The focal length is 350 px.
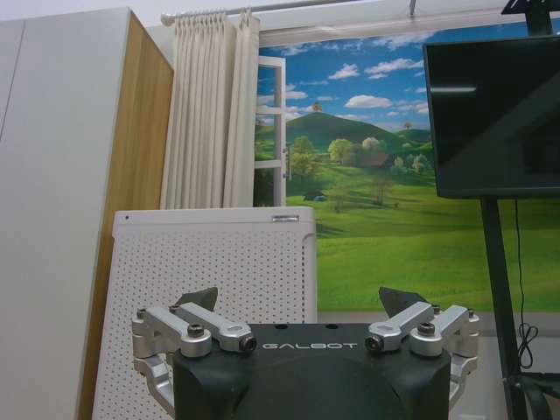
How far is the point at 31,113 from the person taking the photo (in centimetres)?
111.0

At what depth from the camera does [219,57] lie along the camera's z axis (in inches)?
58.66

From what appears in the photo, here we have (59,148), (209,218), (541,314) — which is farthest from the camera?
(541,314)

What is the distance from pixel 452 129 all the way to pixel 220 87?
91.9 cm

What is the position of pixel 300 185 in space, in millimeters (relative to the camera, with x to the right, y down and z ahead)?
(83, -115, 1441)

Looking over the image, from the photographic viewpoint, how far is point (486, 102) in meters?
1.132

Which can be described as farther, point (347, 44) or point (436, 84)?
point (347, 44)

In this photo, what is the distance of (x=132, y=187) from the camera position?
114.8cm

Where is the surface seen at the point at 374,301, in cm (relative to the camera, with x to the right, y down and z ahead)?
(35.4, 33.4, 129.4)

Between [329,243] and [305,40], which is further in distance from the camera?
[305,40]

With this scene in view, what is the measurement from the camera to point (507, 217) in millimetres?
1292

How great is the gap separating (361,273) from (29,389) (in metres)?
1.082

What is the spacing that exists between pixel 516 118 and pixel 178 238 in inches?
44.03

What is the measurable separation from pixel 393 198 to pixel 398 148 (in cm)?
21.4

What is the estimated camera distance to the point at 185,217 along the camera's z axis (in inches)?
36.16

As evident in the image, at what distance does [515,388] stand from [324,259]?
0.724m

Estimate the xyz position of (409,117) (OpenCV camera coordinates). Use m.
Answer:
(0.537, -0.397, 1.439)

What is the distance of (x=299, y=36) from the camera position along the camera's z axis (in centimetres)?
160.3

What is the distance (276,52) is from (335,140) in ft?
1.723

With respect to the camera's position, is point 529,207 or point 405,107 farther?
point 405,107

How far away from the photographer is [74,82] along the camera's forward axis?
3.660ft

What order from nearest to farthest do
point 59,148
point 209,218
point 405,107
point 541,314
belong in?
point 209,218 < point 59,148 < point 541,314 < point 405,107

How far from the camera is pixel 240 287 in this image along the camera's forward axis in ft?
2.800
